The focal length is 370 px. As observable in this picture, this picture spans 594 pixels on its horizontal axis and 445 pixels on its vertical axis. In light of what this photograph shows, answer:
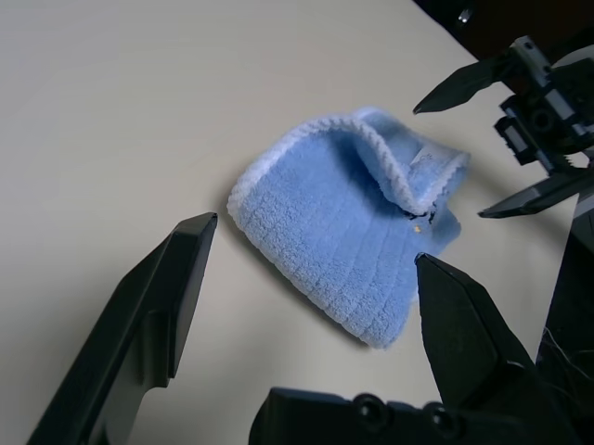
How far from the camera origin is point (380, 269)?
0.742 ft

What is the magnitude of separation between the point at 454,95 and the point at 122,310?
0.267 meters

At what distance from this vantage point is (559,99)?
0.227 m

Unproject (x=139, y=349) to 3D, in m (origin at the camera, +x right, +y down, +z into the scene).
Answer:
(-0.032, 0.025, 0.074)

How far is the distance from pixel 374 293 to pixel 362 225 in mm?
49

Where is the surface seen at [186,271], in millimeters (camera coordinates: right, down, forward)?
(-26, 11, 87)

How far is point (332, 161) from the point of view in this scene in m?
0.253

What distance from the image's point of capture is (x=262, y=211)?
21.4cm

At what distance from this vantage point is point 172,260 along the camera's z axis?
9.0 cm

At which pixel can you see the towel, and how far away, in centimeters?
(343, 232), 23.3 centimeters

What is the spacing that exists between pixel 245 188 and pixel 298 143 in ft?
0.160

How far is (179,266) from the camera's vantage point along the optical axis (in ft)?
0.289

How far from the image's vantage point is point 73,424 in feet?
0.178

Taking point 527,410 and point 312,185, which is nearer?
point 527,410

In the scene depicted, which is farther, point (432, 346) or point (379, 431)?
point (432, 346)

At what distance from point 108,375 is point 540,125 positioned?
0.274 m

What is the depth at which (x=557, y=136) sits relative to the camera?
0.235m

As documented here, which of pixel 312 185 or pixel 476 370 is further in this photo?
pixel 312 185
